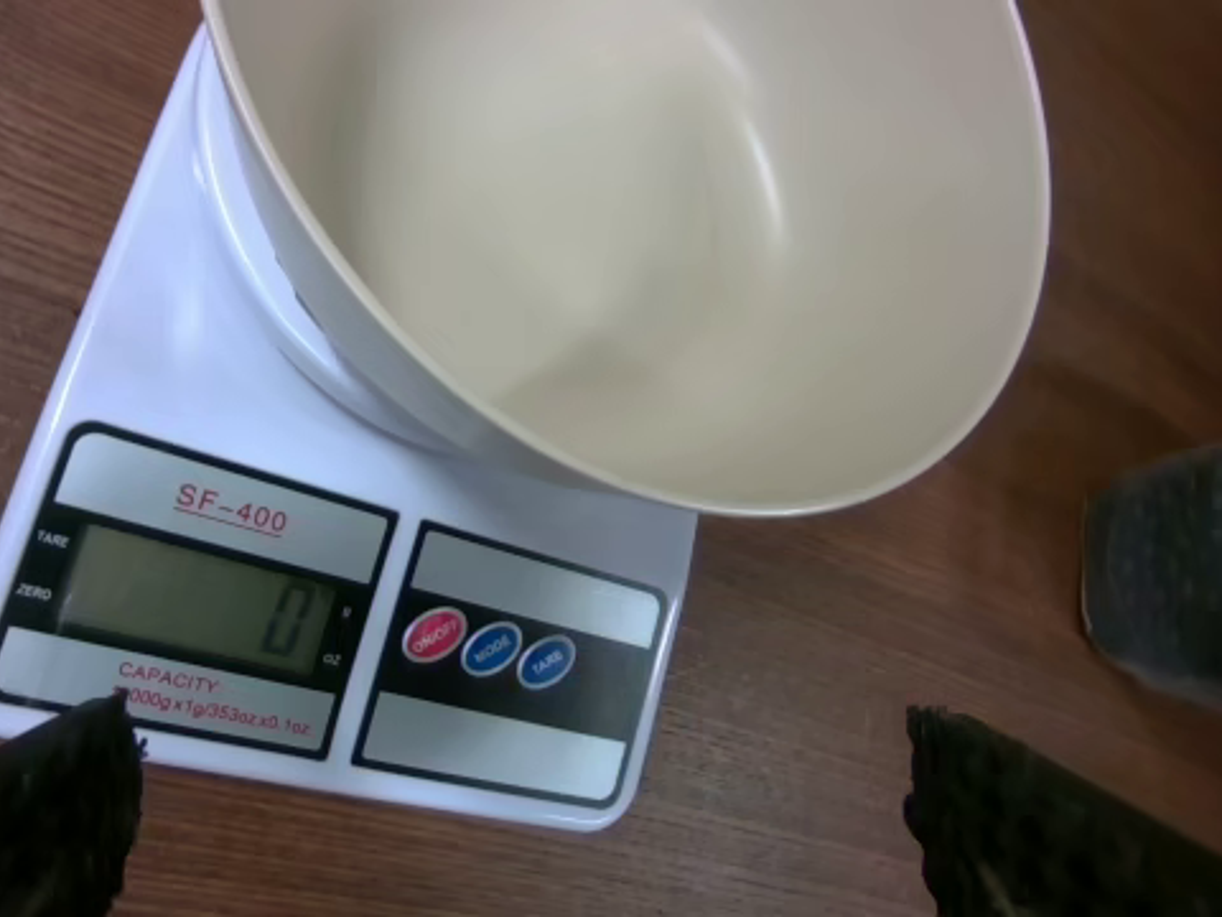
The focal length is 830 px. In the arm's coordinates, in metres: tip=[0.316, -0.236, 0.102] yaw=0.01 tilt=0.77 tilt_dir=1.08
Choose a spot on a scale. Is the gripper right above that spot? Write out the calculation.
Scale: pixel (372, 612)
Spot straight below the gripper: (352, 693)
Error right in the image ≈ 0.003 m
Error up in the image ≈ 0.017 m
Image right, in the arm's axes = (cos(yaw), sin(yaw)) = (cos(0.01), sin(0.01)) = (1.000, 0.010)
Image up, in the arm's axes = (-sin(yaw), cos(yaw)) = (-0.010, 1.000)
Move = error right · image right + error up · image up = 0.003 · (1.000, 0.010) + 0.017 · (-0.010, 1.000) = (0.003, 0.017) m
Target = tip + move = (0.316, -0.236) + (0.003, 0.017) = (0.319, -0.219) m
Distance to move = √(0.003² + 0.017²) = 0.017 m
Lined up (within 0.02 m)? 0.017 < 0.02, so yes
